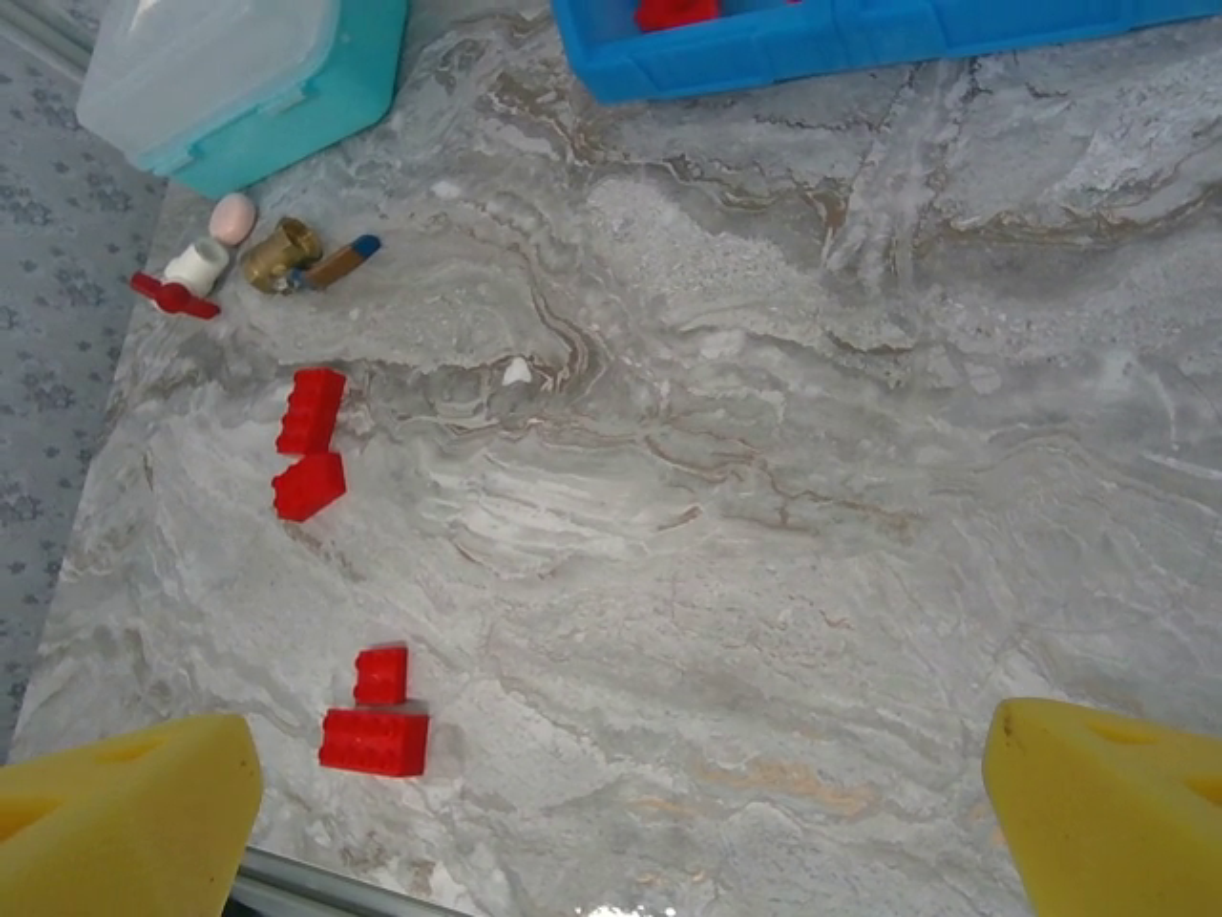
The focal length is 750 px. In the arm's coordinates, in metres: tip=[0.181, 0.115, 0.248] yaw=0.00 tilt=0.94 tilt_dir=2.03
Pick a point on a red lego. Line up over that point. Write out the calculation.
Red lego: at (363, 740)
Where the gripper would land: (946, 737)
Offset right in the picture ≈ -0.296 m
Offset up in the picture ≈ 0.005 m
Picture right, in the arm's axes = (cos(yaw), sin(yaw)) = (cos(0.00), sin(0.00)) = (1.000, 0.000)
Picture up, in the arm's axes = (-sin(yaw), cos(yaw)) = (0.000, 1.000)
Move = offset right × picture right + offset up × picture up = -0.296 × (1.000, 0.000) + 0.005 × (0.000, 1.000) = (-0.296, 0.005) m
New position = tip + move = (0.181, 0.115) + (-0.296, 0.005) = (-0.115, 0.120) m
Length of the move = √((-0.296)² + 0.005²) = 0.296 m
Lined up before moving (within 0.02 m)? 0.296 ≥ 0.02, so no
